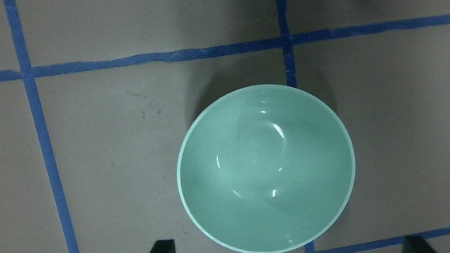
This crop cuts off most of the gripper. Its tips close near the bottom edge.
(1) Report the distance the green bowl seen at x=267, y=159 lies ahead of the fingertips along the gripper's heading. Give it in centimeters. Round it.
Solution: 21
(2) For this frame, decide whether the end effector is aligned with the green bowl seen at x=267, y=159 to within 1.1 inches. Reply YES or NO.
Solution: YES
